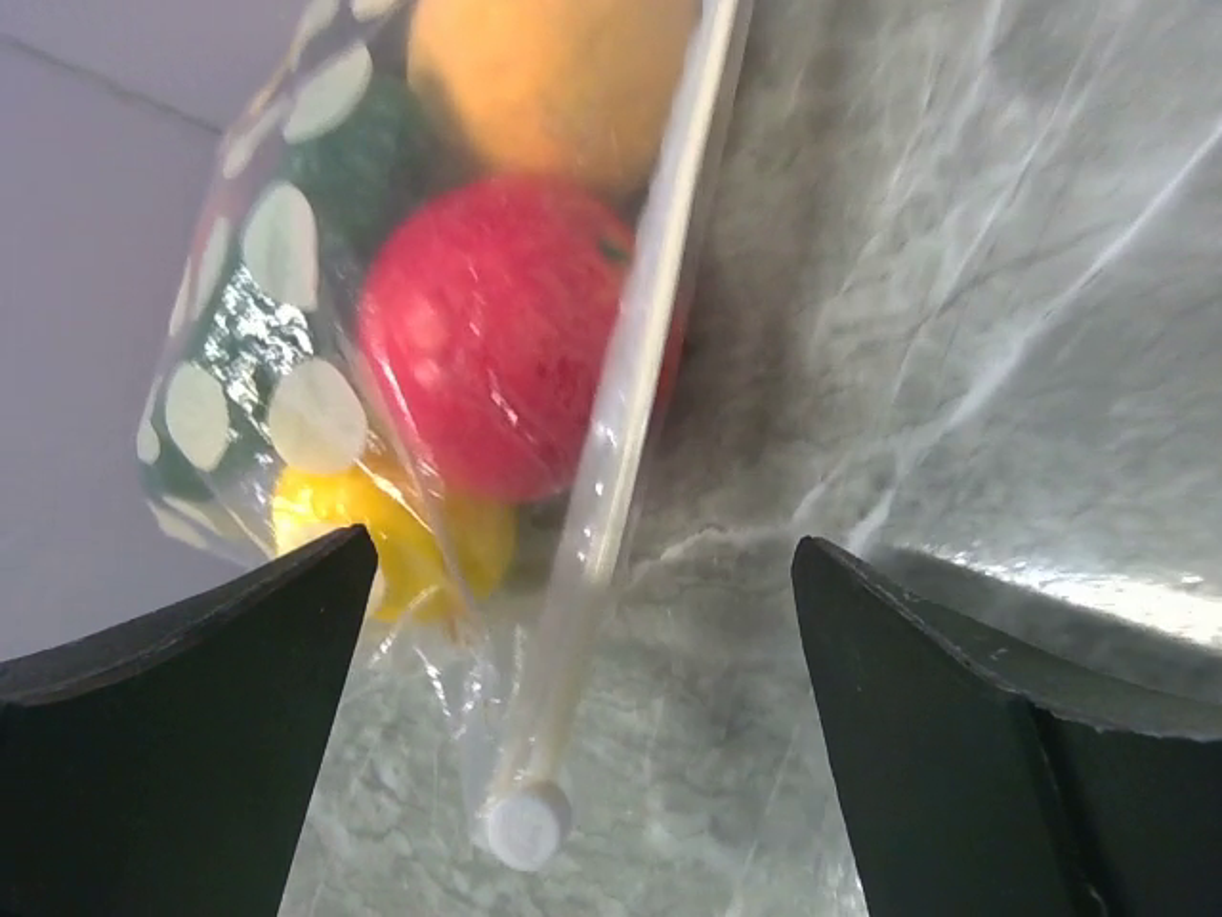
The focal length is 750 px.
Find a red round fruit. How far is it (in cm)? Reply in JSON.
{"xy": [489, 304], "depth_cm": 16.1}
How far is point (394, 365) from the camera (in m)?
0.168
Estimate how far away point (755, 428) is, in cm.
18.6
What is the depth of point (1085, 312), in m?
0.136
